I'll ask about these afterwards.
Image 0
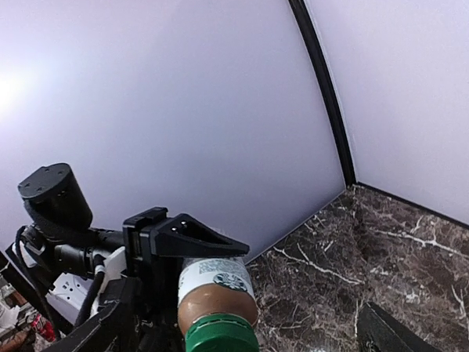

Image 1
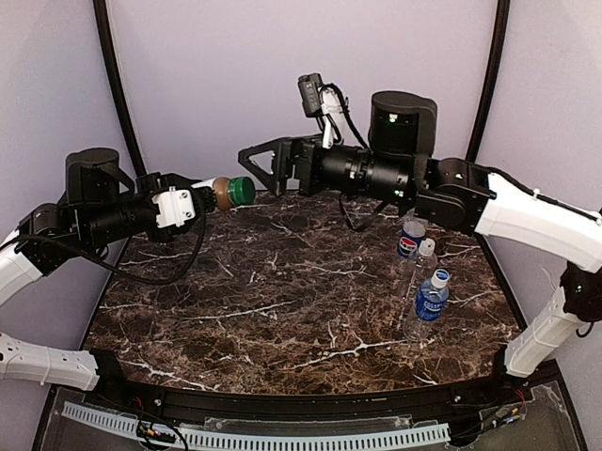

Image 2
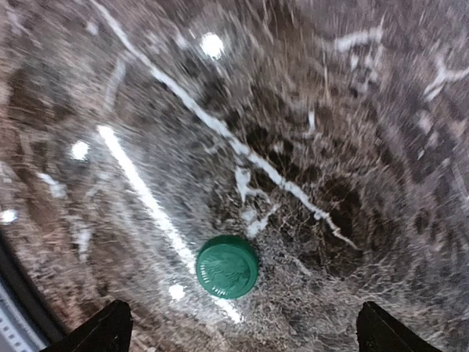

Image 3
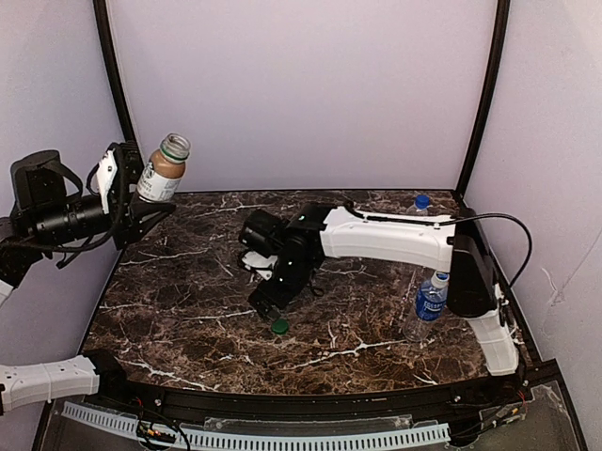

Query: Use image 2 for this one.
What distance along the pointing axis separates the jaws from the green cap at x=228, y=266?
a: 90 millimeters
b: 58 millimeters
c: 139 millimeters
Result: b: 58 millimeters
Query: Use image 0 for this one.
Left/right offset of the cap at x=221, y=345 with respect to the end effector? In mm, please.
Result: 11 millimeters left
